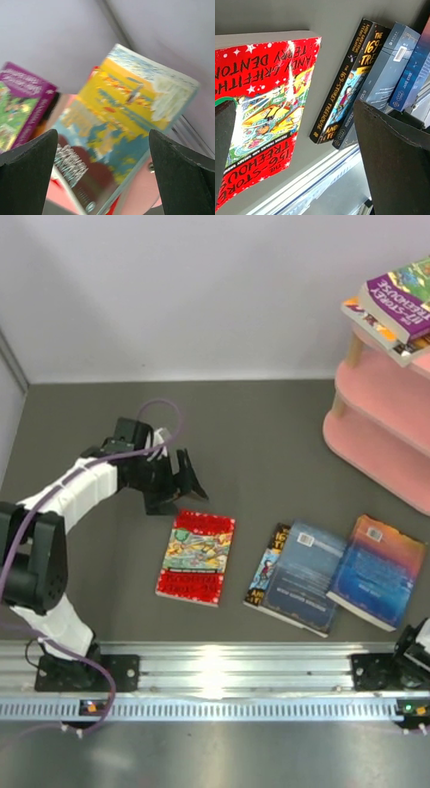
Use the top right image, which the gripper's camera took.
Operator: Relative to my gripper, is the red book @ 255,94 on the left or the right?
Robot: left
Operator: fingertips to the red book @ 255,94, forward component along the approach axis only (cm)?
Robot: 3.9
